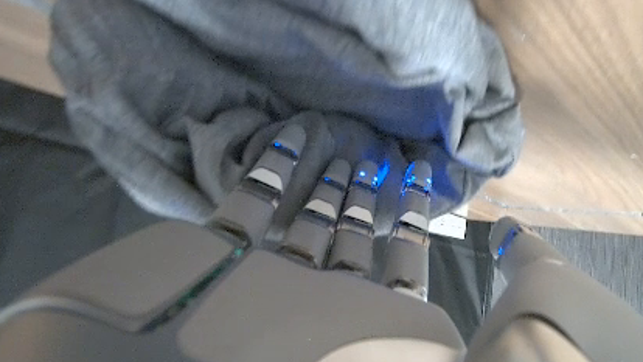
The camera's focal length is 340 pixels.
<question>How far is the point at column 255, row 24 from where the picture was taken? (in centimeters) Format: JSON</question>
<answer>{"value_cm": 12.4}</answer>
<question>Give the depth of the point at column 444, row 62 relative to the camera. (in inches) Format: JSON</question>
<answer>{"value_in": 4.5}</answer>
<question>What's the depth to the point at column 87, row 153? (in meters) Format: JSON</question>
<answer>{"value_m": 0.457}</answer>
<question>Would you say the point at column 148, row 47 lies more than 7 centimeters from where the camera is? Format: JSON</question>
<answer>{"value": true}</answer>
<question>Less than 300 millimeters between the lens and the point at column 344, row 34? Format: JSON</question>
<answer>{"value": true}</answer>
